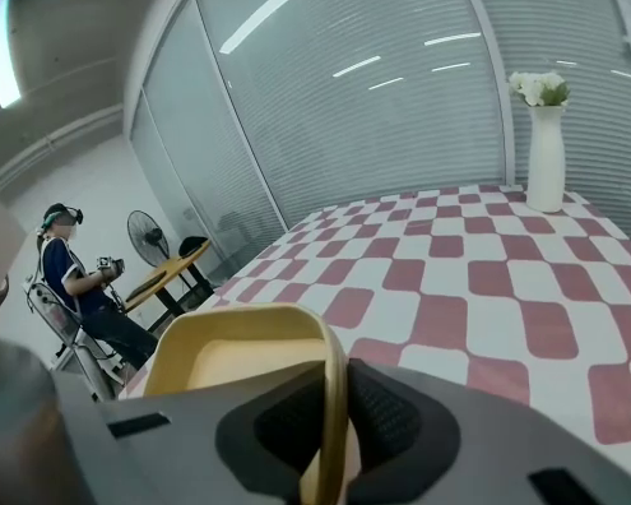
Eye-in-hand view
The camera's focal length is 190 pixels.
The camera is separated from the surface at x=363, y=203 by 71.6 cm.
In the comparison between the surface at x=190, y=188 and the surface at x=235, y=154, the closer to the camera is the surface at x=235, y=154.
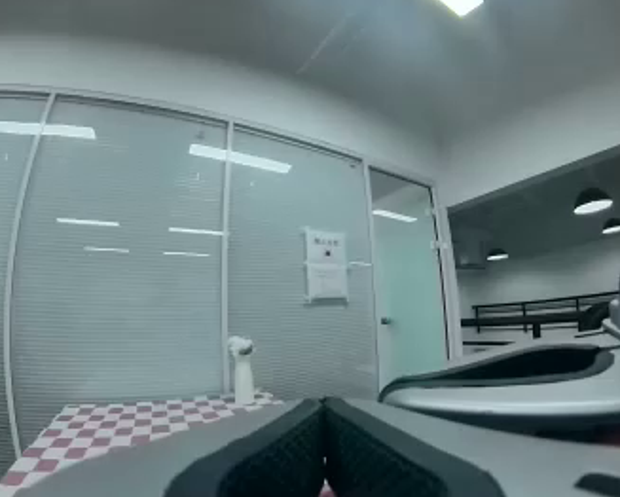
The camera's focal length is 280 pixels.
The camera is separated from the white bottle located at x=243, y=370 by 124.7 cm.
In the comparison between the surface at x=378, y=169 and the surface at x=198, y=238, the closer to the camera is the surface at x=198, y=238.
